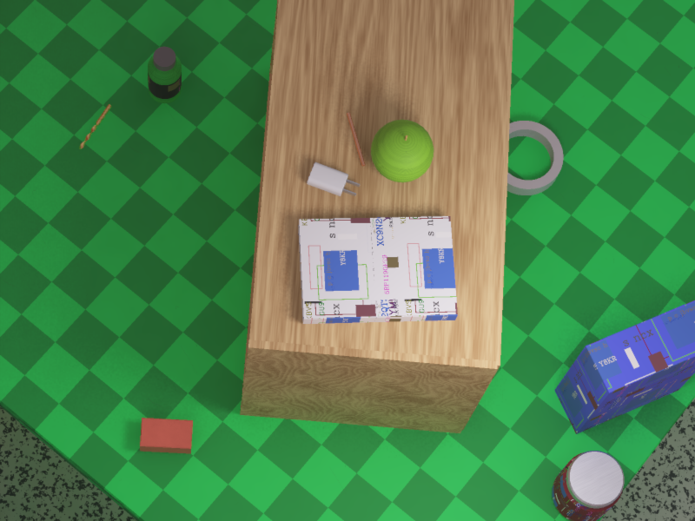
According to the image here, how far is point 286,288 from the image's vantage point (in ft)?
7.264

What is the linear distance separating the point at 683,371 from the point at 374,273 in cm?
45.5

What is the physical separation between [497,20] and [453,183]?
0.228 metres

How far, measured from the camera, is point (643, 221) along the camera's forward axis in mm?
2611

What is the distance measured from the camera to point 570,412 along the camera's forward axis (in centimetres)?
248.9

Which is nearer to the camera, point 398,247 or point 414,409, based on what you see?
point 398,247

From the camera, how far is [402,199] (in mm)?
2264

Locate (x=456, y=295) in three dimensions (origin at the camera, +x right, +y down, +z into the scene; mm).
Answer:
(128, 41, 2229)

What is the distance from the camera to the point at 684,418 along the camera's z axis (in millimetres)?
3178

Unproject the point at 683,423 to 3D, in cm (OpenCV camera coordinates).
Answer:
(56.2, 27.3, 317.6)

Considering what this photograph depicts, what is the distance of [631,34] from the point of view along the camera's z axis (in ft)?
8.879

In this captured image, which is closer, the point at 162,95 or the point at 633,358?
the point at 633,358

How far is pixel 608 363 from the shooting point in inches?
91.38

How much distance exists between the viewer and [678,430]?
3.171m

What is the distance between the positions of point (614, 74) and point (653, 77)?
0.056m

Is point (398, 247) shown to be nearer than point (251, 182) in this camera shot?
Yes

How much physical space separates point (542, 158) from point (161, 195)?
0.529 metres
